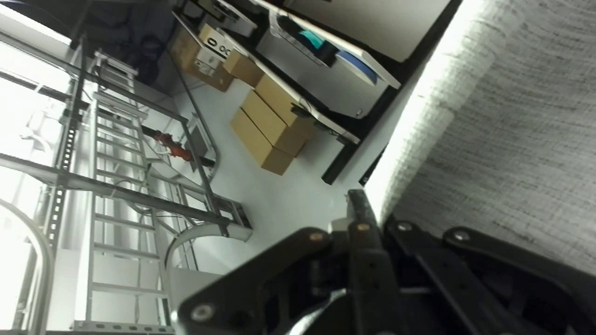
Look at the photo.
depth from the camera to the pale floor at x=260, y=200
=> About 2.30 m.
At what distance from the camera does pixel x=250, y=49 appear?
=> Around 2.38 m.
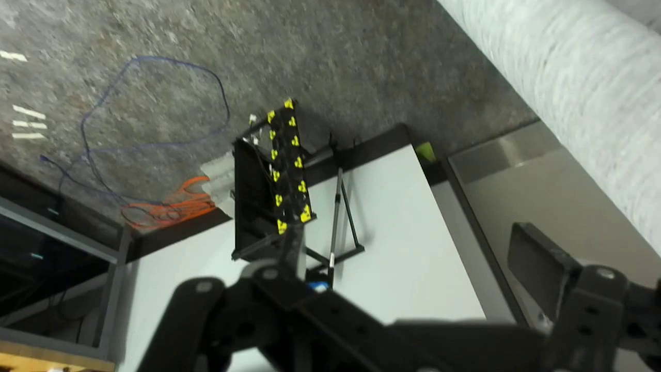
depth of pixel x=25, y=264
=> About 2.22 m.
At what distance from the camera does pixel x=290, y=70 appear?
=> Around 1.69 m.
